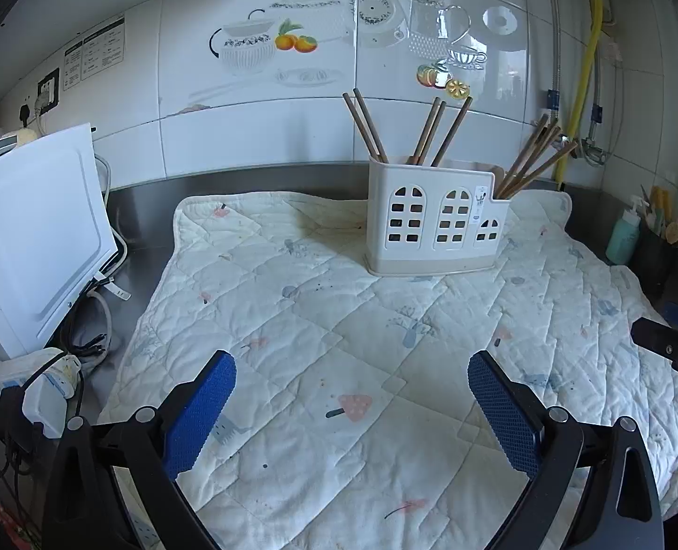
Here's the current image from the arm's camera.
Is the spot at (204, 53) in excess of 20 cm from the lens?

yes

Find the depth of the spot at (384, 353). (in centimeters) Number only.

25.7

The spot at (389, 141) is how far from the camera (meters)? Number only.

0.437

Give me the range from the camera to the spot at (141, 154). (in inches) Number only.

15.5

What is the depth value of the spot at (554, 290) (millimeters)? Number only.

332

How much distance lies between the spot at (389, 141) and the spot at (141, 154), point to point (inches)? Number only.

17.2

